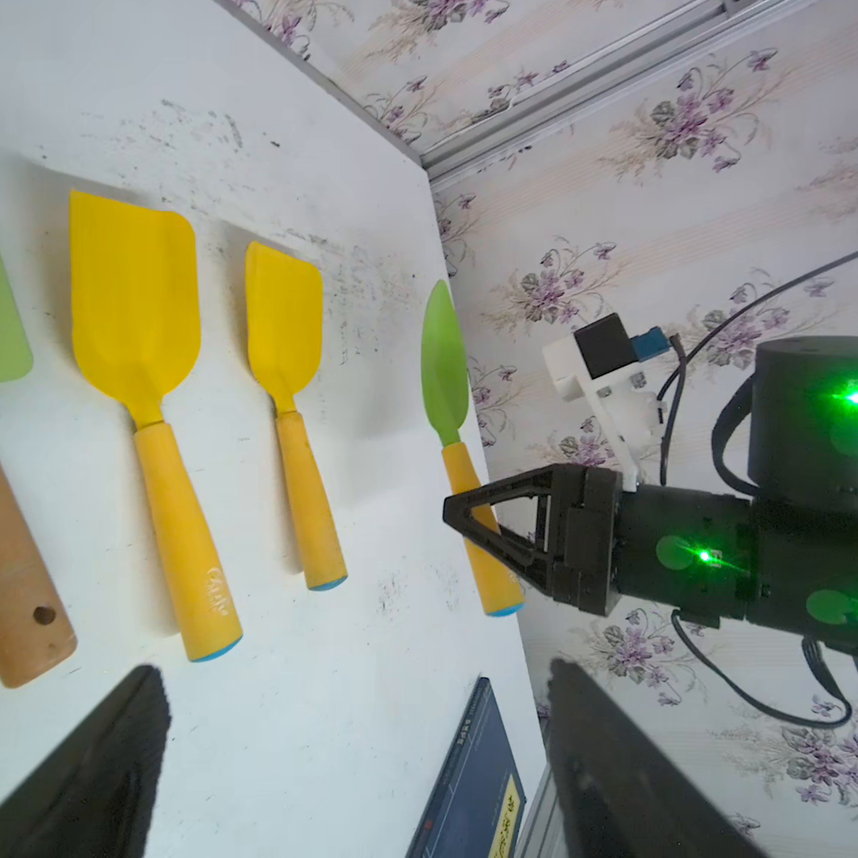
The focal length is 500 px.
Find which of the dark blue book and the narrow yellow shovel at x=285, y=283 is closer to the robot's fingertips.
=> The narrow yellow shovel
